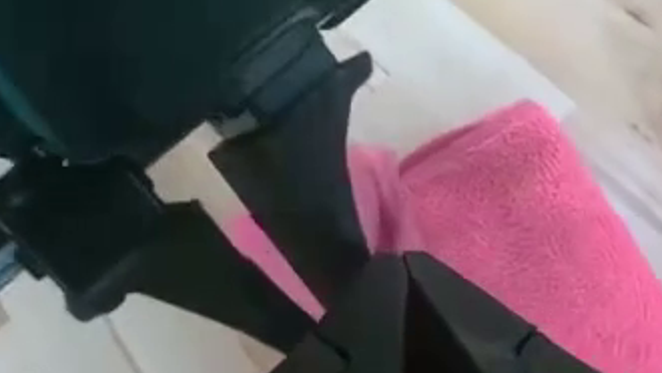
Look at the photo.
dist pixel (550, 261) to pixel (392, 87)?
A: 0.107 m B: 0.059 m
A

How far is pixel (458, 321) from me, looking through this camera?
A: 0.120 m B: 0.184 m C: 0.078 m
C

For pixel (115, 53) and pixel (550, 261), which is farther from the camera?
A: pixel (115, 53) B: pixel (550, 261)
B

